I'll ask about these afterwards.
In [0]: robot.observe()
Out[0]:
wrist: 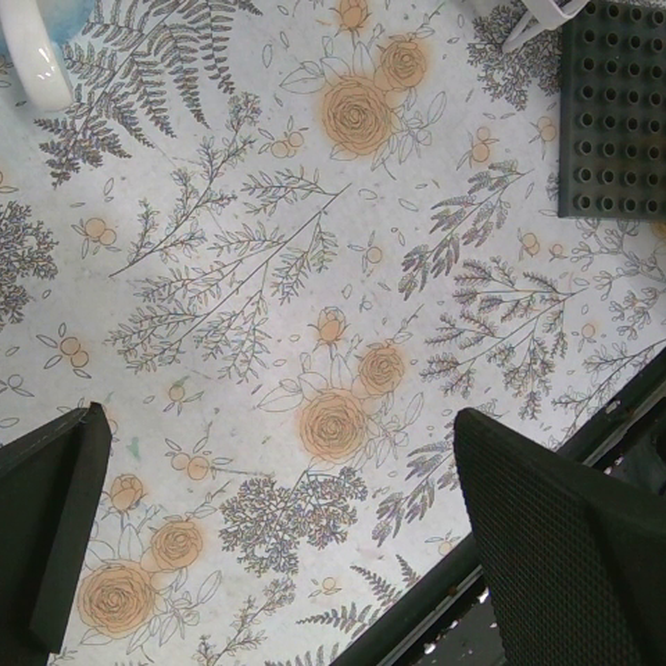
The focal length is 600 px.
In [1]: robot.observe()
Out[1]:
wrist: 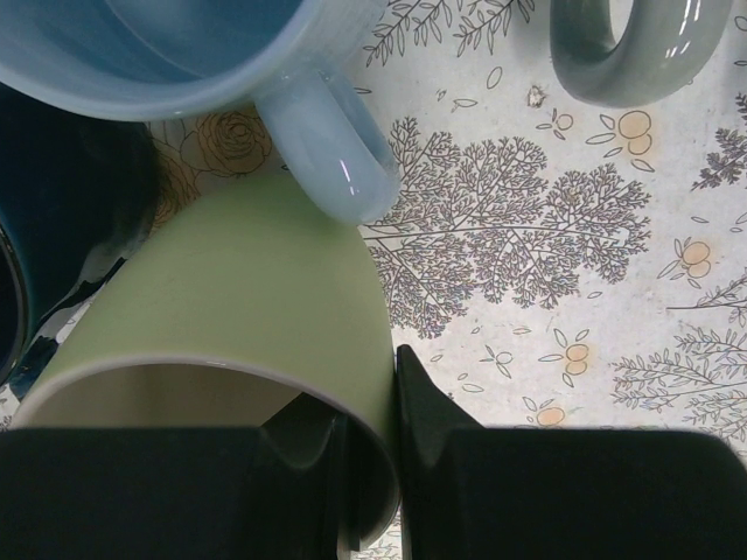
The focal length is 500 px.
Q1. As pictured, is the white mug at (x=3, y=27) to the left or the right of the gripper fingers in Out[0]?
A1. left

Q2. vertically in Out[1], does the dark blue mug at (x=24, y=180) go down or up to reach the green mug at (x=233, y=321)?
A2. down

